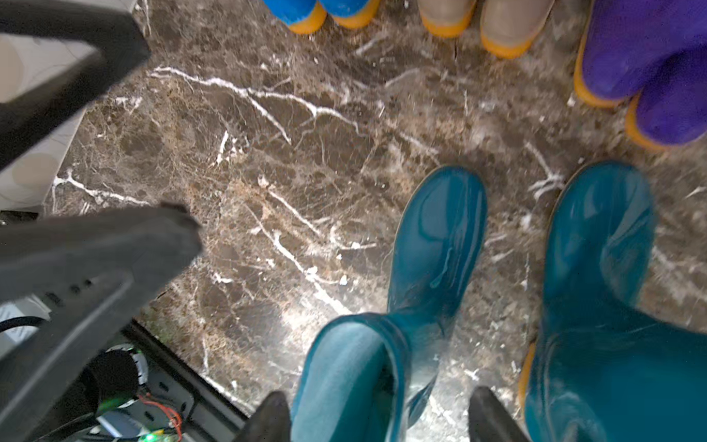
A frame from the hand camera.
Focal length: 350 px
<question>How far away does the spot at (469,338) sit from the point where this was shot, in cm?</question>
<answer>36 centimetres</answer>
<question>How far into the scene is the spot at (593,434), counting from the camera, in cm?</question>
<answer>19 centimetres</answer>
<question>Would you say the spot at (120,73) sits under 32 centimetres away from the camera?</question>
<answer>yep</answer>
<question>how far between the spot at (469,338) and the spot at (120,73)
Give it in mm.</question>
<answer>347 millimetres</answer>
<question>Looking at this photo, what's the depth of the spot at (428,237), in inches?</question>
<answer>13 inches</answer>
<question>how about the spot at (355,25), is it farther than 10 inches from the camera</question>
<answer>yep</answer>
